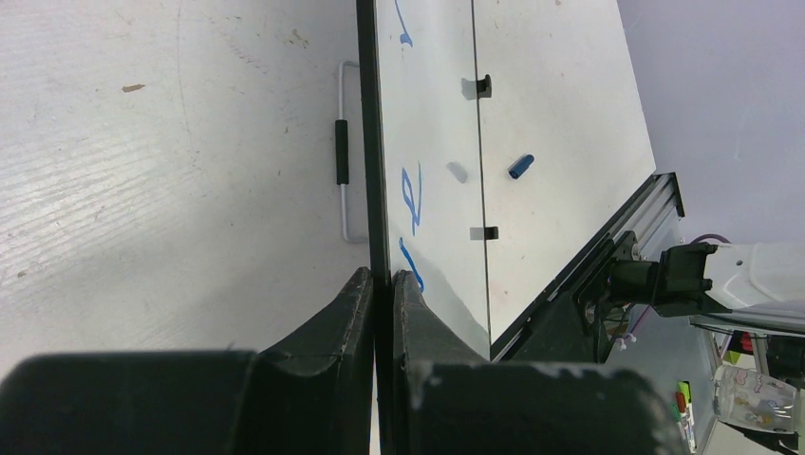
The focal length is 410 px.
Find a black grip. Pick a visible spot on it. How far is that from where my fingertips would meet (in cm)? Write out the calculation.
Where the fingertips would meet: at (386, 279), depth ~ 14.9 cm
Black grip: at (342, 139), depth ~ 33.8 cm
Forward = object depth - fingertip depth = 33.8 - 14.9 = 18.9 cm
Right of the fingertips ~ -4.3 cm
Down from the fingertips ~ -9.3 cm
Total distance = sqrt(forward**2 + right**2 + down**2) = sqrt(18.9**2 + (-4.3)**2 + (-9.3)**2) = 21.5 cm
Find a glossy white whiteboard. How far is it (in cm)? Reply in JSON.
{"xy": [426, 56], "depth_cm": 18.9}
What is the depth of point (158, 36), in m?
0.262
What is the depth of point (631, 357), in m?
0.647
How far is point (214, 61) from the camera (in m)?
0.282
